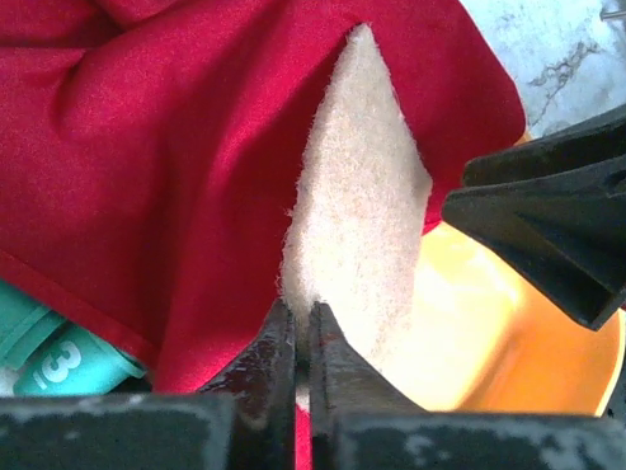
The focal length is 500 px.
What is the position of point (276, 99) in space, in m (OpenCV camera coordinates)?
(-0.014, -0.050, 0.188)

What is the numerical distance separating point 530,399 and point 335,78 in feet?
0.742

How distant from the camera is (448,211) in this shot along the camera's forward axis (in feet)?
0.726

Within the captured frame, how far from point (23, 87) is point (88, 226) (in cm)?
5.5

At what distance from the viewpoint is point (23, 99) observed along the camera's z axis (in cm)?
17.5

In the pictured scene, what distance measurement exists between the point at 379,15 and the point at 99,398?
20.6cm

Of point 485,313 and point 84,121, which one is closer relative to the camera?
point 84,121

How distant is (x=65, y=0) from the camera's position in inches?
8.06

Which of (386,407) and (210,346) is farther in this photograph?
(210,346)

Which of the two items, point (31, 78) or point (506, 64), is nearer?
point (31, 78)

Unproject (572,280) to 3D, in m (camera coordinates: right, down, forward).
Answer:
(0.107, 0.019, 0.203)

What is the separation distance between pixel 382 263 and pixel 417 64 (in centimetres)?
9.3

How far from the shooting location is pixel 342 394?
80 millimetres

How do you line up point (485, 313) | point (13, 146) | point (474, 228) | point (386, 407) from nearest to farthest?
point (386, 407)
point (13, 146)
point (474, 228)
point (485, 313)

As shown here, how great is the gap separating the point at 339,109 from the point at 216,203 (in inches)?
2.17

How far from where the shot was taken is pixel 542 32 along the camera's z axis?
0.377 m

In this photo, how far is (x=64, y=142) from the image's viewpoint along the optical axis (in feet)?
0.591

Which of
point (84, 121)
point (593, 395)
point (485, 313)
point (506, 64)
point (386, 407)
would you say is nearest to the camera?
point (386, 407)

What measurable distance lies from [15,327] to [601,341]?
0.299 metres

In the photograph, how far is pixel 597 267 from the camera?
7.33 inches

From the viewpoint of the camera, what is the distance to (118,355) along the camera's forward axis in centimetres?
18.3

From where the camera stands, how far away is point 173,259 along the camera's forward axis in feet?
0.589

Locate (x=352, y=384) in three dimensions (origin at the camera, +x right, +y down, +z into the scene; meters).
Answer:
(0.007, 0.026, 0.085)
